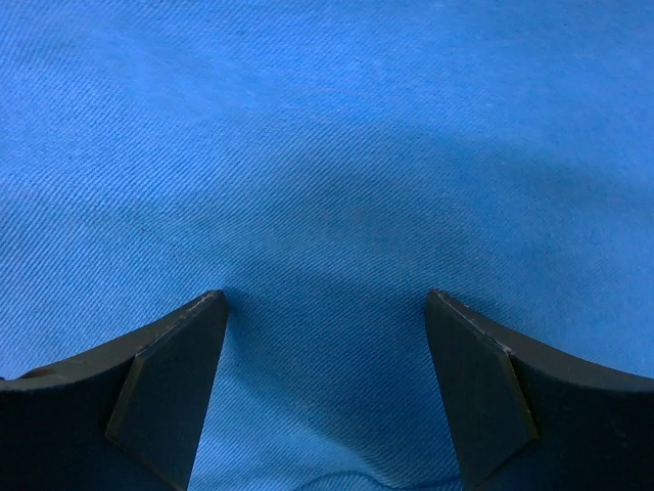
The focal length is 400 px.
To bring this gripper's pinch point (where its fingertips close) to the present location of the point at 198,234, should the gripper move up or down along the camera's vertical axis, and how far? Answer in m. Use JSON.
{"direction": "up", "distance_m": 0.024}

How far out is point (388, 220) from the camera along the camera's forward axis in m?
0.15

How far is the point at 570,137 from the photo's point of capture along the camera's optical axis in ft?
0.45

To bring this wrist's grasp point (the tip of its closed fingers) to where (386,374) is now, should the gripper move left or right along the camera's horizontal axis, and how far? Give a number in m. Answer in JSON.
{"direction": "right", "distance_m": 0.024}

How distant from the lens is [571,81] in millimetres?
136

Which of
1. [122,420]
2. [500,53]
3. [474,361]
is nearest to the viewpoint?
[122,420]

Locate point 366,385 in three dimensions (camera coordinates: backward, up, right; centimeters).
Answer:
(-15.0, -5.3, 1.6)

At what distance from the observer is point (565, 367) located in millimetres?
75

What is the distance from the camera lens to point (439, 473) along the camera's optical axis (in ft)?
0.50

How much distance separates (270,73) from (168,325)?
0.10m

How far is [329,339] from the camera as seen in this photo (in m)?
0.15

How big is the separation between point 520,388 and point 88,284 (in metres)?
0.15

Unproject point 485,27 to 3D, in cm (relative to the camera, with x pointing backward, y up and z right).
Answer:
(-13.6, 7.4, 5.6)

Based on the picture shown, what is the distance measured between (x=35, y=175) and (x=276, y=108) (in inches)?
3.61

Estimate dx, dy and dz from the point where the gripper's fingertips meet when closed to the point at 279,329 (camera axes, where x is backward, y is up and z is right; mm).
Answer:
(-1, -11, -16)

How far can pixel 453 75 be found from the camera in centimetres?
13.9

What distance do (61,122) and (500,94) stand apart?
15.9 centimetres

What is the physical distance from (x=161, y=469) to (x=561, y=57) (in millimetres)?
171

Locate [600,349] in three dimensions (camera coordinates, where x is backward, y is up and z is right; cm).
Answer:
(-14.8, -3.9, 10.3)

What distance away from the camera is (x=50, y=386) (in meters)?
0.06

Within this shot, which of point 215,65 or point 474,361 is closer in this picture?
point 474,361

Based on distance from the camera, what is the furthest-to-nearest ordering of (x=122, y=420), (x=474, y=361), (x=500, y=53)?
(x=500, y=53), (x=474, y=361), (x=122, y=420)

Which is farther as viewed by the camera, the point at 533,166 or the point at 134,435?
the point at 533,166

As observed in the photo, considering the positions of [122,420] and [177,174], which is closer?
[122,420]

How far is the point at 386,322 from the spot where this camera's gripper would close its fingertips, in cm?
2.5

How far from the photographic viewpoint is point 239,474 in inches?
6.12

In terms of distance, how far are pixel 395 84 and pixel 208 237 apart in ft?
0.28
